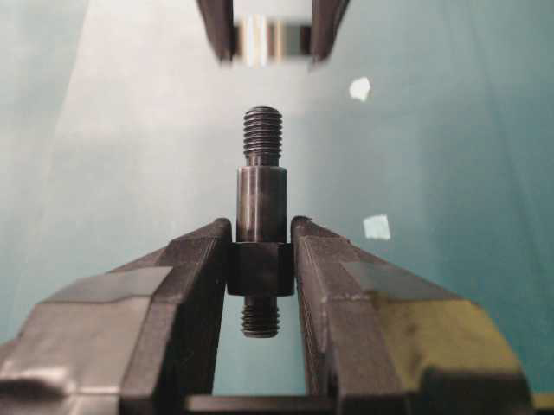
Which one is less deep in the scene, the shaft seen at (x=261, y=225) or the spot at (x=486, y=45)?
shaft seen at (x=261, y=225)
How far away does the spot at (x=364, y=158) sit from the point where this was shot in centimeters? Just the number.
26.8
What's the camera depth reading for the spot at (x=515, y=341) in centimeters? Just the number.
23.3
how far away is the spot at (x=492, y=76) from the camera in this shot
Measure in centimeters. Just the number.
26.9
